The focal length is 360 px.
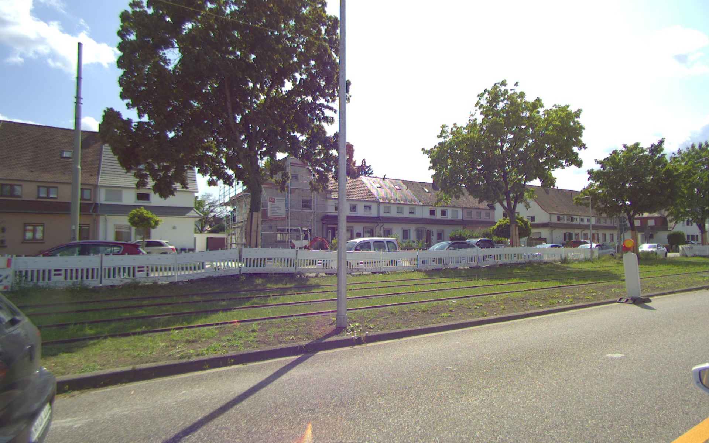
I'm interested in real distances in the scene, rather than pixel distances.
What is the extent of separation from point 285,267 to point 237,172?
4820 millimetres

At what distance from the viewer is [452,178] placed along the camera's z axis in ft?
68.0

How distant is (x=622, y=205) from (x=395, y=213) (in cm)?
2083

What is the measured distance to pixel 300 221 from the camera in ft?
114

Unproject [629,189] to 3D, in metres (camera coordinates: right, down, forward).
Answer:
(22.21, -2.75, 29.63)

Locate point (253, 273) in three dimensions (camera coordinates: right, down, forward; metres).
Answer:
(-3.98, 1.84, 13.98)

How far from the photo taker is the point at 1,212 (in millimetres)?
24004

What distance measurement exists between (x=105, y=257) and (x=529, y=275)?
15672mm

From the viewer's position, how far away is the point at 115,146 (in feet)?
40.2

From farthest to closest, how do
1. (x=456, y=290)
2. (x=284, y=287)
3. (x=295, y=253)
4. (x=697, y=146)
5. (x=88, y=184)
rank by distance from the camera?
(x=697, y=146) > (x=88, y=184) > (x=295, y=253) > (x=284, y=287) > (x=456, y=290)

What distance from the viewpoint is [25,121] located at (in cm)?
2836

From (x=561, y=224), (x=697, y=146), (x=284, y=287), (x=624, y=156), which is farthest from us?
(x=561, y=224)

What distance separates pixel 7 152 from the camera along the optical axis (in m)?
25.9

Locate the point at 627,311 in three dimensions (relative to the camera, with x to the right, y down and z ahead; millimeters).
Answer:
(5556, 1725, 7473)

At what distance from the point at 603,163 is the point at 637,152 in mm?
2328

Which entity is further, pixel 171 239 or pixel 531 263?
pixel 171 239

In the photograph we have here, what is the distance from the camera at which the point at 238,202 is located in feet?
127

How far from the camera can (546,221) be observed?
54877 millimetres

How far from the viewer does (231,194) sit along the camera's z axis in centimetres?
3378

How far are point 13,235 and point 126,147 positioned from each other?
1816 cm

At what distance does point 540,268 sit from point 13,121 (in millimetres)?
38123

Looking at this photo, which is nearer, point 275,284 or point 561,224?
point 275,284

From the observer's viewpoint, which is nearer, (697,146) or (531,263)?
(531,263)
